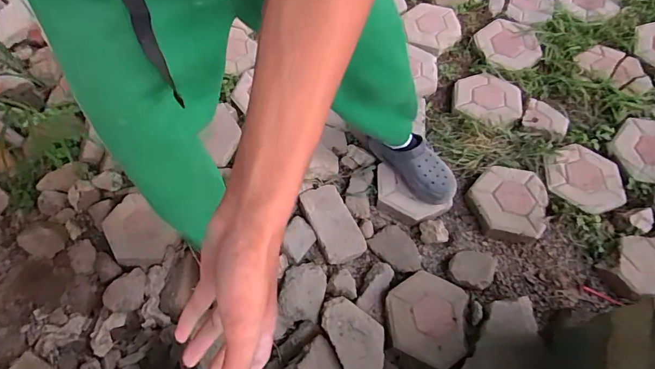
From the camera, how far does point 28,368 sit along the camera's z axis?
959 millimetres

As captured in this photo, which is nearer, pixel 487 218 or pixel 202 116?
pixel 202 116

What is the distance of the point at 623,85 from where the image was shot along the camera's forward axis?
129.6cm

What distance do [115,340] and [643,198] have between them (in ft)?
4.569

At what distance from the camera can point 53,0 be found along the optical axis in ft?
1.349

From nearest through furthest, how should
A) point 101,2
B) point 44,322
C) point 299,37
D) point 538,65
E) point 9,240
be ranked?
point 299,37 → point 101,2 → point 44,322 → point 9,240 → point 538,65

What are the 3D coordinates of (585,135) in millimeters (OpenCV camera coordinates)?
(729, -141, 1250)

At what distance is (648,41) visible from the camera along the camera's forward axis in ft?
4.643

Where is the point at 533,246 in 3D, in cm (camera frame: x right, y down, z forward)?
(51.9, 15.4, 112.0)

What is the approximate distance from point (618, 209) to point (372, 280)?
670mm

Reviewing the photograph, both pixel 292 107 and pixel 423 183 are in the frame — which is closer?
pixel 292 107

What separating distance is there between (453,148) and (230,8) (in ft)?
2.964

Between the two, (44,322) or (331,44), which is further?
(44,322)

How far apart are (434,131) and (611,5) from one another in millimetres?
766

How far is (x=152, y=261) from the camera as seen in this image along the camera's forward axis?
42.73 inches

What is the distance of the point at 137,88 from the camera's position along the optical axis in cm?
48.7

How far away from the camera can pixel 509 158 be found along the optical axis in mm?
1208

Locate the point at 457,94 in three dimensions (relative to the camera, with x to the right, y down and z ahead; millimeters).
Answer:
(406, -286, 1350)

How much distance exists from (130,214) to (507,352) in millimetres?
973

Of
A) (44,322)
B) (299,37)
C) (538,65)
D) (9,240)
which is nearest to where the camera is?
(299,37)

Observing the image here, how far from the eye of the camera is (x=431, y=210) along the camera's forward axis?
1128mm

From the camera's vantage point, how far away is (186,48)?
1.633 ft

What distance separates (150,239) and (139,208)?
9.9 centimetres
